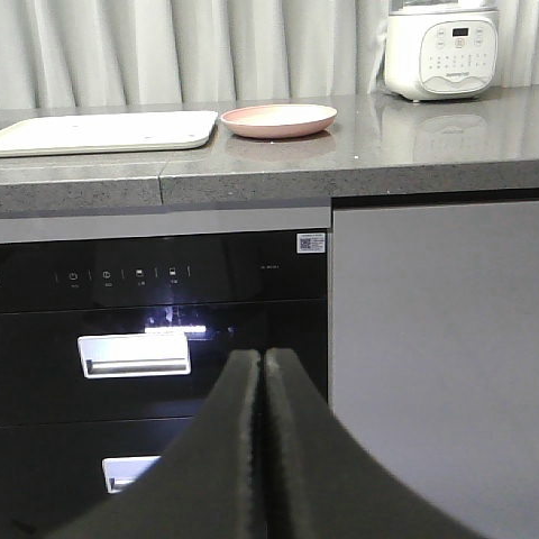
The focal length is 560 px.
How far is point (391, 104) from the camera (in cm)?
115.9
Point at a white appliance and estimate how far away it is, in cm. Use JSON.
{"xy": [441, 42], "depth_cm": 106.8}
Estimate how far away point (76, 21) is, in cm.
127.5
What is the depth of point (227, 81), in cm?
130.7
